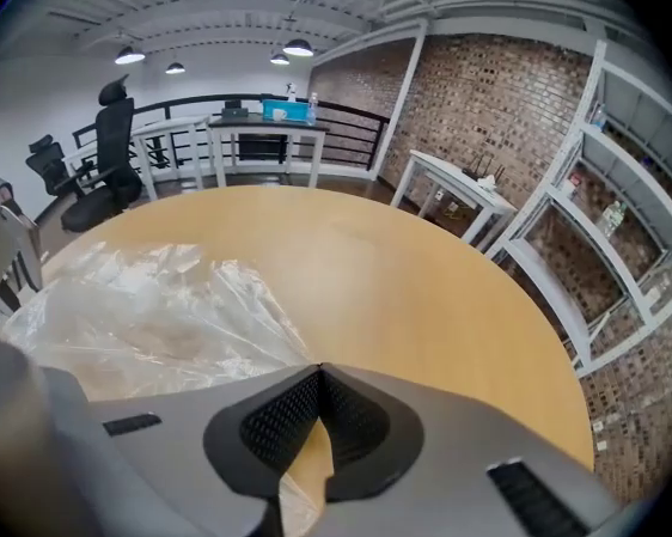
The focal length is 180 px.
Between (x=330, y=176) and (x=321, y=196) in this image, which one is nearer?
(x=321, y=196)

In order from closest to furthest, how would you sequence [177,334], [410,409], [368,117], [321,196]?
[410,409] < [177,334] < [321,196] < [368,117]

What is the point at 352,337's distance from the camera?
14.2 centimetres

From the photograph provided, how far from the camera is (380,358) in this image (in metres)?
0.134

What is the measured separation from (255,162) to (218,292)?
2.541 meters

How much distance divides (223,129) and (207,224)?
1.121m

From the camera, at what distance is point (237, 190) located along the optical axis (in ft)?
0.855

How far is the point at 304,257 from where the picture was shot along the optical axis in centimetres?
19.1

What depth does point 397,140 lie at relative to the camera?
85.81 inches

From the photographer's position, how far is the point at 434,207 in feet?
6.309

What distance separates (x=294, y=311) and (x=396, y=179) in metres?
2.722

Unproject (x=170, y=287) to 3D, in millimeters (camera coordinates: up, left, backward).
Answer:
(-18, 153, -127)

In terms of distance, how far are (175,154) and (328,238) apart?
8.501ft

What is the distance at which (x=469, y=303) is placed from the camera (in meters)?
0.204

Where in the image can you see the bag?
(138,321)

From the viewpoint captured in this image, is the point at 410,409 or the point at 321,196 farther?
the point at 321,196

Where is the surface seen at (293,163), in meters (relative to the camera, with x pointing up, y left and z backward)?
(1.422, 0.551, -2.179)

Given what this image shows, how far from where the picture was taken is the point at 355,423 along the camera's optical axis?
0.075 metres
